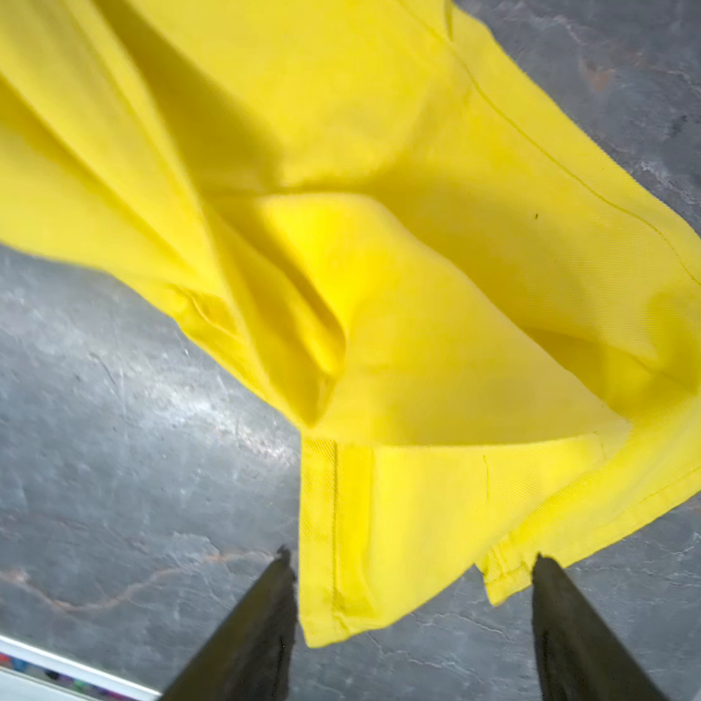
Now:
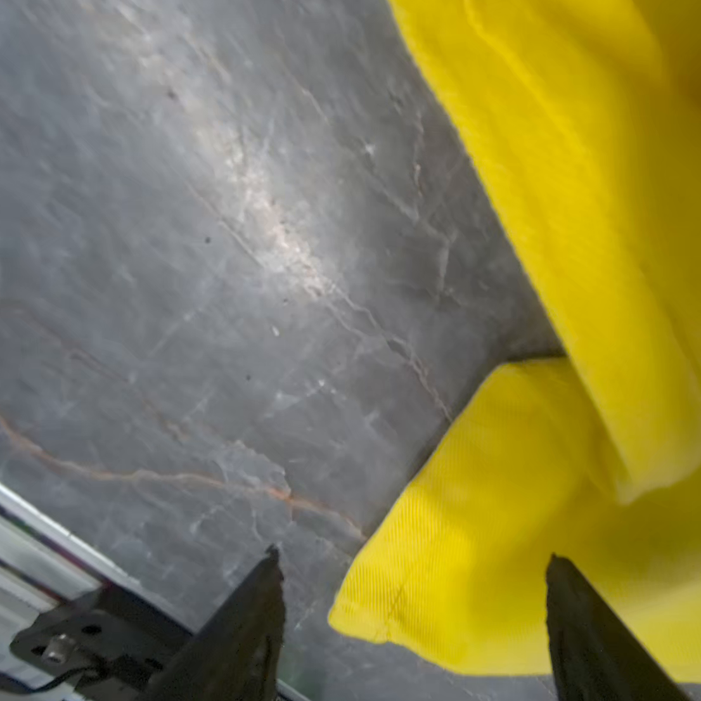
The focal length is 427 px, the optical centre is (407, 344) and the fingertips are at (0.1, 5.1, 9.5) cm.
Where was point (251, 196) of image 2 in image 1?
[125, 400]
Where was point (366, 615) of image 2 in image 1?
[320, 619]
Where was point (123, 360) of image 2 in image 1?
[97, 515]
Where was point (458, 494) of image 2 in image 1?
[331, 502]
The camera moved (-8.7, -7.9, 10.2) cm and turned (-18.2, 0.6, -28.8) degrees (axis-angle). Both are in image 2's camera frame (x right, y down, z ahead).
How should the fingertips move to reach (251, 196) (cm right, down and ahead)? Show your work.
Match in image 1: (125, 400)
Lens distortion: small
With the camera's turn undone = (125, 400) rotated by (18.2, -0.6, 28.8) degrees = (144, 113)
Shift in x = 144 - 251 = -107 px
Pixels from centre = 144 - 407 = -263 px
Depth = (focal length * move right - pixels from centre * move ahead) / shift = (427 * (-8.7) - (-263) * 10.2) / (-107) = (-3714.9 - (-2682.6)) / (-107) = -1032.3 / (-107) = 9.6 cm
Right of the camera: about -3.5 cm
Down from the camera: about -3.1 cm
From the fingertips = (right, down, depth) - fingertips = (-3.5, -3.1, 9.6) - (0.1, 5.1, 9.5) = (-3.6, -8.2, 0.1) cm
If I closed now, would that point be between the fingertips? no
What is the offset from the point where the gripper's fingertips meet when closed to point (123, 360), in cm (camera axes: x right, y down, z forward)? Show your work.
Match in image 1: (97, 515)
Lens distortion: small, but non-square pixels can throw off triangulation
Estimated depth: about 12.0 cm
Right of the camera = (x - centre x) * depth / focal length = (123 - 407) * 12.0 / 427 = -8.0 cm
Down from the camera = (y - centre y) * depth / focal length = (360 - 344) * 12.0 / 427 = 0.4 cm
From the fingertips = (right, down, depth) - fingertips = (-8.0, 0.4, 12.0) - (0.1, 5.1, 9.5) = (-8.1, -4.7, 2.5) cm
If I closed now, would that point be between the fingertips? no
